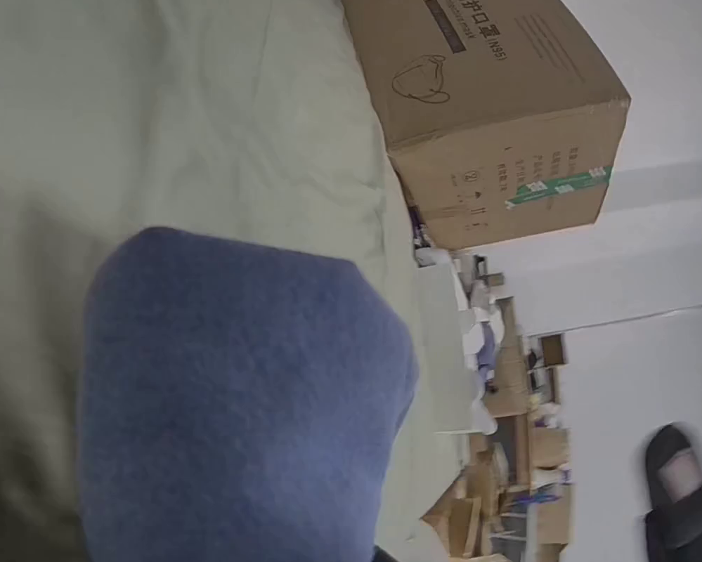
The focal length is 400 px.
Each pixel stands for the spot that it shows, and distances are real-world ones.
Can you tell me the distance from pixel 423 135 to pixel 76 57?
0.687 metres

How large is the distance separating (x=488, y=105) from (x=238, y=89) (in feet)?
1.988

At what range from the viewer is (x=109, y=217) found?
120 millimetres

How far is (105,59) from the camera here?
131mm

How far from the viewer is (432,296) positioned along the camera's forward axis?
678mm

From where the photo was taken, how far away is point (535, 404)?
2493 millimetres

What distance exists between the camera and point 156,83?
0.520 ft

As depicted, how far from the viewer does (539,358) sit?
8.705ft

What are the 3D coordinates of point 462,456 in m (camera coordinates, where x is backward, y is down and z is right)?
(-0.852, 0.388, 0.273)

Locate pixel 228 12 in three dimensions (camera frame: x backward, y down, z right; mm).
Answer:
(-254, -208, -78)

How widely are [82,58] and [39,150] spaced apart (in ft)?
0.173

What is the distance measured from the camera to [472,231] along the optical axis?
1.069 metres

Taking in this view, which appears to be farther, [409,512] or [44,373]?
[409,512]

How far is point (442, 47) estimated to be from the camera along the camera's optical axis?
0.776 m

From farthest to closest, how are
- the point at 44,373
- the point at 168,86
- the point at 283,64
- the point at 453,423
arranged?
1. the point at 453,423
2. the point at 283,64
3. the point at 168,86
4. the point at 44,373

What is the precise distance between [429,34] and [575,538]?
295.0 centimetres

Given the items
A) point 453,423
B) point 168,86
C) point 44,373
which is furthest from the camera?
point 453,423

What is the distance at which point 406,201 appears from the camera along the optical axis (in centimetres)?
81.6

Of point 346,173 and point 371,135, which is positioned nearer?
point 346,173

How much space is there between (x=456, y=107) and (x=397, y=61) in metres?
0.193

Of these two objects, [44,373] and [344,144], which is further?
[344,144]

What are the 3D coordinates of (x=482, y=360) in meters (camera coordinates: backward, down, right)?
(-1.132, 0.218, 0.391)

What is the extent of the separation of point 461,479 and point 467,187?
1.237m
